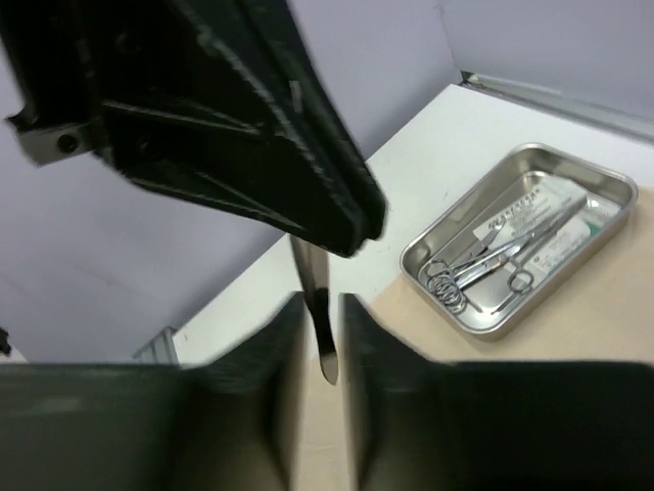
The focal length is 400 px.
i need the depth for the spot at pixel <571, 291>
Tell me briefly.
Roughly 430 mm.

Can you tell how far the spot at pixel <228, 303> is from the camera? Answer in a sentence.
It's 721 mm away.

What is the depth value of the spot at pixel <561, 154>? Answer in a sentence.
It's 489 mm away.

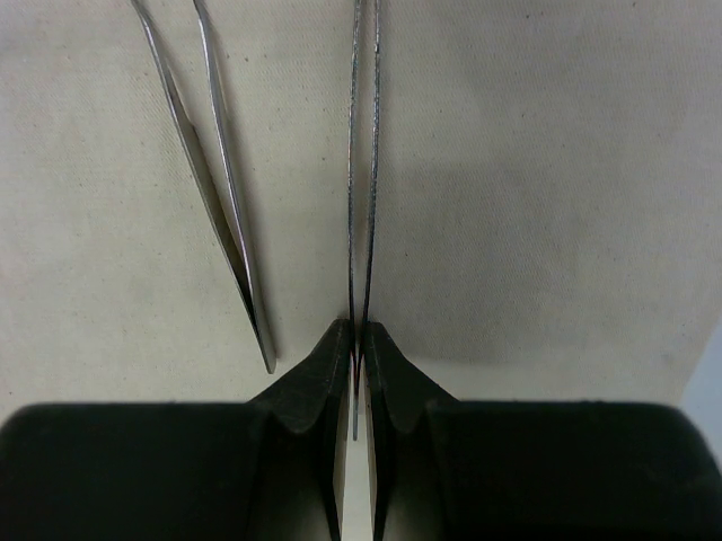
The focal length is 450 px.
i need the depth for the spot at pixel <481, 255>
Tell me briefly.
Roughly 135 mm.

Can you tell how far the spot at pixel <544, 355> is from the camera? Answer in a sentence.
It's 154 mm away.

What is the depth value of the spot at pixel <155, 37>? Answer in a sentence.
It's 106 mm away.

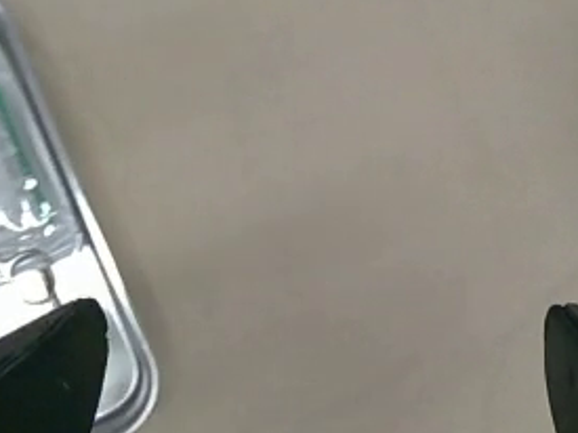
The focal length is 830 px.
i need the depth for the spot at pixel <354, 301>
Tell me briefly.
Roughly 481 mm.

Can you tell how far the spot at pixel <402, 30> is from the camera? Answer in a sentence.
It's 505 mm away.

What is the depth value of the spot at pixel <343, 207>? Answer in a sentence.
It's 486 mm away.

